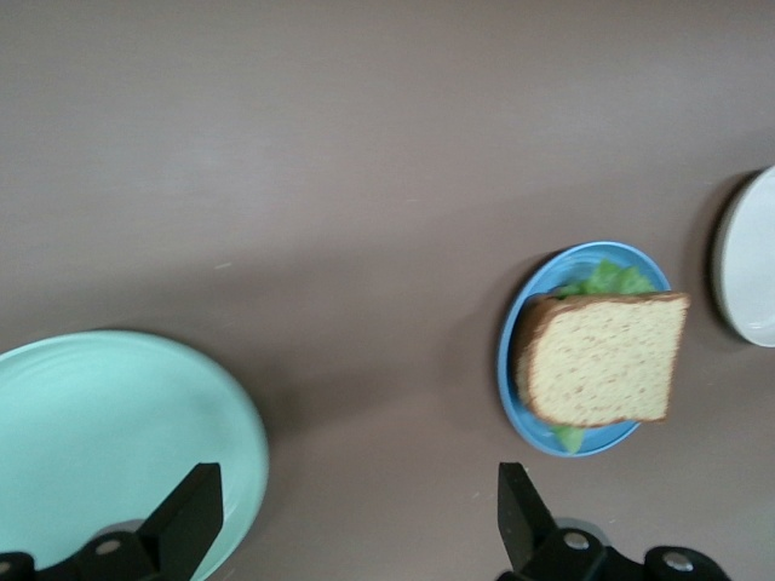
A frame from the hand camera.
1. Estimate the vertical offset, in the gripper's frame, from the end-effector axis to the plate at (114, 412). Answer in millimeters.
28 millimeters down
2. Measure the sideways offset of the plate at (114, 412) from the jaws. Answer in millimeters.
175 millimeters to the left
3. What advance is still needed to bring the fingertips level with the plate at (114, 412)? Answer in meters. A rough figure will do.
0.14 meters
